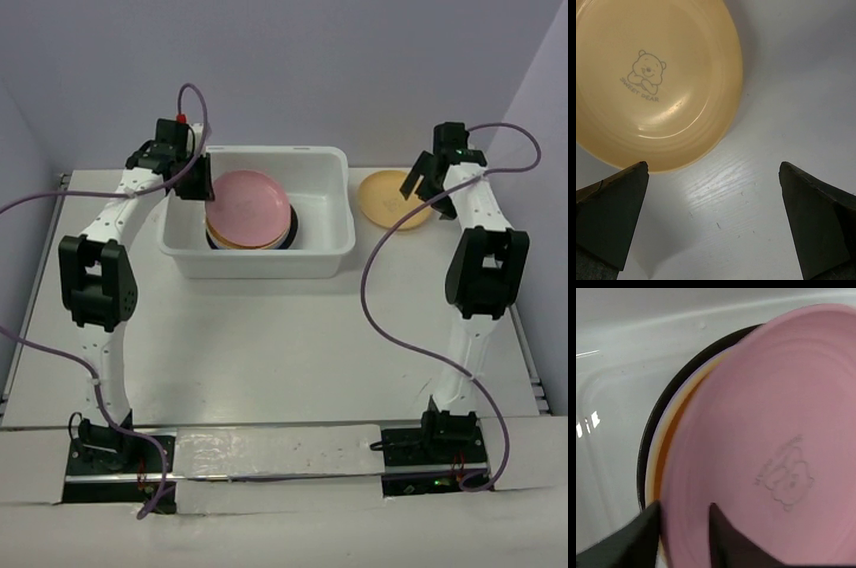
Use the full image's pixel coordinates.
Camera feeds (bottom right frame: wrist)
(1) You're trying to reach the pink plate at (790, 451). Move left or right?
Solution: Looks like right.
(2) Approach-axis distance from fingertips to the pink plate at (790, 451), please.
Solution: 37 millimeters.
